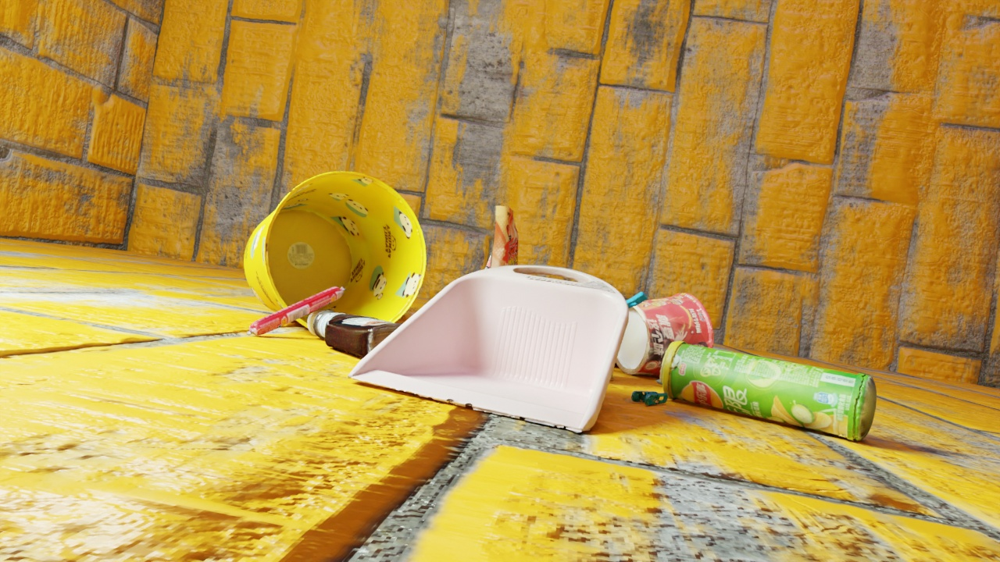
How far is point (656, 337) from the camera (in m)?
1.048
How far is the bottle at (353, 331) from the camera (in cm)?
87.2
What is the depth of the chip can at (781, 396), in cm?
80.3
